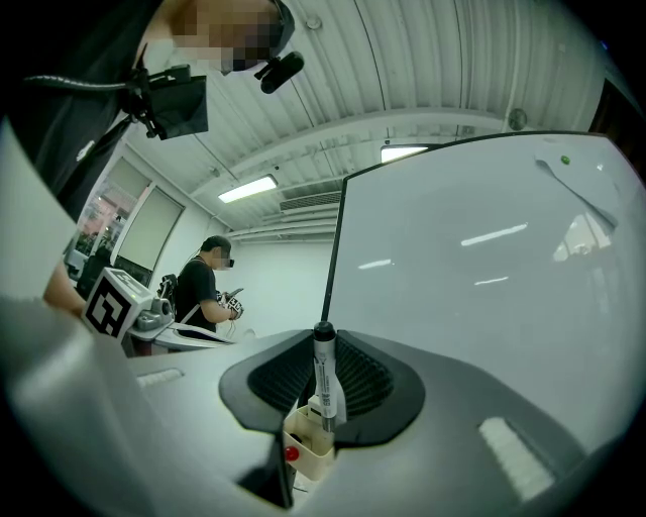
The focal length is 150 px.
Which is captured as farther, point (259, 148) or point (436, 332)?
point (259, 148)

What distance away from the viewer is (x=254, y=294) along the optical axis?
2873 mm

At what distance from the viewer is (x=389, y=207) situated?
0.391 metres

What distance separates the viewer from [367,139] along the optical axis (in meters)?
1.312

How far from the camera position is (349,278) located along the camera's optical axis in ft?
1.250

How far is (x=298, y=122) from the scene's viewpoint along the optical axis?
127.7cm

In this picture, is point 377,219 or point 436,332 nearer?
point 436,332

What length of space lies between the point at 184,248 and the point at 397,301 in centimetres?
384.6

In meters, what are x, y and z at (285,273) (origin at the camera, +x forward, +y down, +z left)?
(2.797, 0.325, 0.741)

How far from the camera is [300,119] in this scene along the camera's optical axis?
4.083 ft

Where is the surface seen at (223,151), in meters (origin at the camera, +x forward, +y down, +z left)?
(1.662, -1.462, 1.420)

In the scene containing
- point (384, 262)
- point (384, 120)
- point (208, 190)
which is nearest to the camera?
point (384, 262)

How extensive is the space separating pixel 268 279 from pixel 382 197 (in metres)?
2.846

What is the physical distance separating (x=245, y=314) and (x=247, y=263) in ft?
3.845

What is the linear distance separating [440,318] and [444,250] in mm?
135

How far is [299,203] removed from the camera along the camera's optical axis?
7.148 ft

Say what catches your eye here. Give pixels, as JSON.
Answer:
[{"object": "marker", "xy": [323, 375]}]

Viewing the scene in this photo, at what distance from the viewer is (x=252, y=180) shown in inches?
70.18
